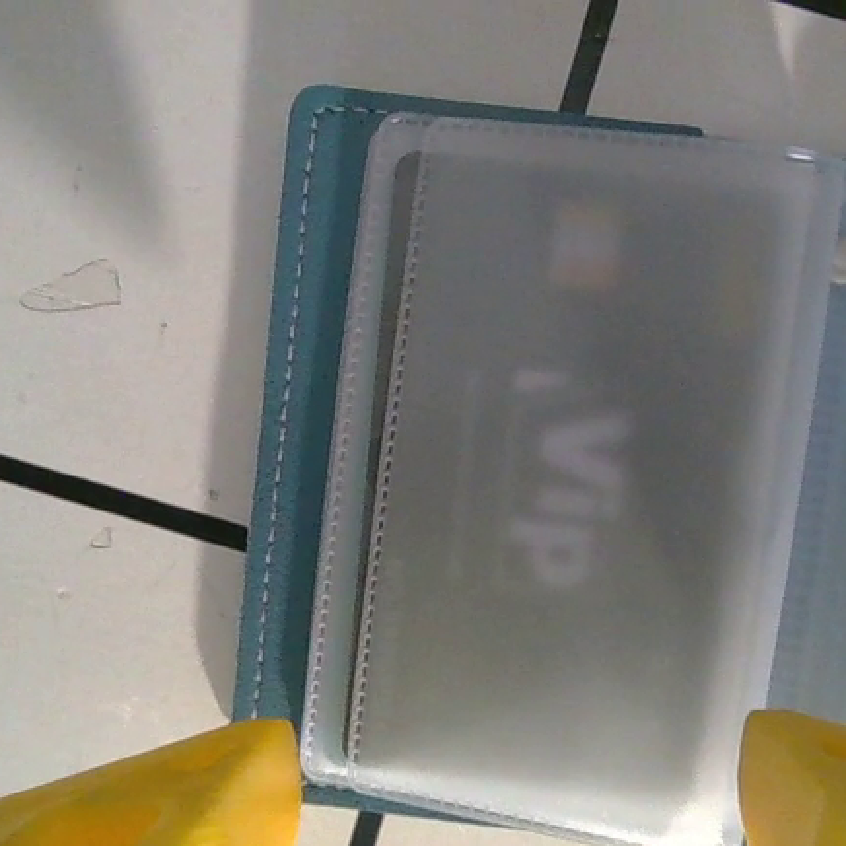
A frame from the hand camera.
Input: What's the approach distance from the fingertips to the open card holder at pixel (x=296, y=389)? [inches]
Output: 1.6 inches.
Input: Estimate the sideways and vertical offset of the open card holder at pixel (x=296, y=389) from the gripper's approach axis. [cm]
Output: 3.2 centimetres to the left, 3.3 centimetres up.
